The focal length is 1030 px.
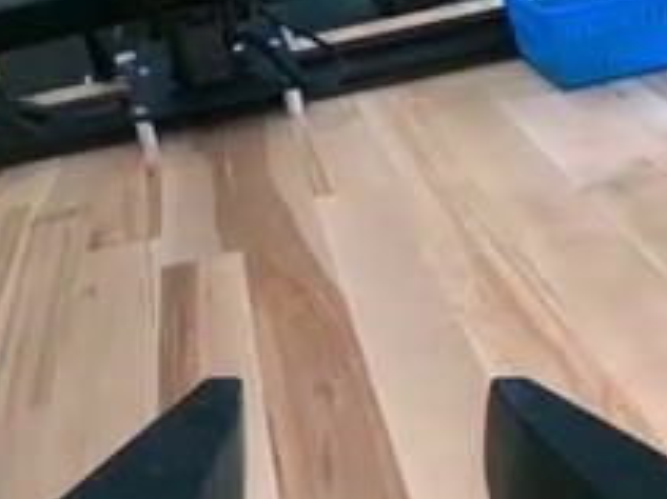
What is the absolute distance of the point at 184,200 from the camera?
62.3 centimetres

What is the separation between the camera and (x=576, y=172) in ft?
1.85

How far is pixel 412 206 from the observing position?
1.832 ft

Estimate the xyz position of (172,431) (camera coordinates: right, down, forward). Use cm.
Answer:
(-1.4, 1.6, 9.0)

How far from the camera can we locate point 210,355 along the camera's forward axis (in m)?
0.45

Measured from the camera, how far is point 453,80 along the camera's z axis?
0.74 metres

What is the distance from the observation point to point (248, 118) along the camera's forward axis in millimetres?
740

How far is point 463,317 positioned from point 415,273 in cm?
5.0

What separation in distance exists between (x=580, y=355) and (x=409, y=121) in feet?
0.98

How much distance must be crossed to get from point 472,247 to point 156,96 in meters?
0.33

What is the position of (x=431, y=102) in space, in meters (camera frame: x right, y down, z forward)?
(0.066, -0.101, 0.706)

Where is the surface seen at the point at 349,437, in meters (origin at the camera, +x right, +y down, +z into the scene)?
(0.006, 0.070, 0.385)

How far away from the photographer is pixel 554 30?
0.66 m

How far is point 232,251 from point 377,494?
22.2 cm

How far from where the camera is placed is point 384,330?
44.8 cm

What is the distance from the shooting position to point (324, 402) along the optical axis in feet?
1.33
